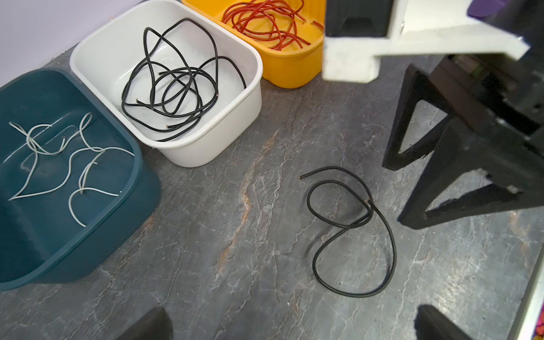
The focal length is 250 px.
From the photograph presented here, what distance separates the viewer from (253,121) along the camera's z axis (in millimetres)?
330

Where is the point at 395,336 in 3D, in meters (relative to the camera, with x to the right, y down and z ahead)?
(0.111, 0.140, 0.209)

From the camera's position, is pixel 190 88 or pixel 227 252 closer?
pixel 227 252

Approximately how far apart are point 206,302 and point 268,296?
62 millimetres

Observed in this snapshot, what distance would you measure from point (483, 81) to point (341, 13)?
7.4 centimetres

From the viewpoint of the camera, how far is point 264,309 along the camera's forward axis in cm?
23.4

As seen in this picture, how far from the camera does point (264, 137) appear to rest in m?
0.326

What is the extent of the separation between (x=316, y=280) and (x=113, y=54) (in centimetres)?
40.2

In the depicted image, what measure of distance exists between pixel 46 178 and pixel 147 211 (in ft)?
0.532

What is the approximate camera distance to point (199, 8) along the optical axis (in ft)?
1.362

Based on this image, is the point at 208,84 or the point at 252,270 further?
the point at 208,84

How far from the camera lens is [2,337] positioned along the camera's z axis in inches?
10.05

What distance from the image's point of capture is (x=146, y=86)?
391mm

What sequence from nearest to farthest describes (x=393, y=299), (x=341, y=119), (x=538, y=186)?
(x=538, y=186) → (x=393, y=299) → (x=341, y=119)

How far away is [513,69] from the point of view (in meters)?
0.100

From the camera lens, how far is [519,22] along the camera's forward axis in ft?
0.363

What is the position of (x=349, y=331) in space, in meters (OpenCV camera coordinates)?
(0.071, 0.138, 0.216)

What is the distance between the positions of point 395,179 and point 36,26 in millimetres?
612

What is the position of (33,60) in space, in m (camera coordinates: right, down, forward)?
(-0.415, -0.178, 0.469)

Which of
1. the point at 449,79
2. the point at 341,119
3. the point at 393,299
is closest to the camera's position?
the point at 449,79

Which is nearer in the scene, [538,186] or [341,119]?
[538,186]

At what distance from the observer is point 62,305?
262 mm

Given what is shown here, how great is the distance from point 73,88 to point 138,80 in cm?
8.4
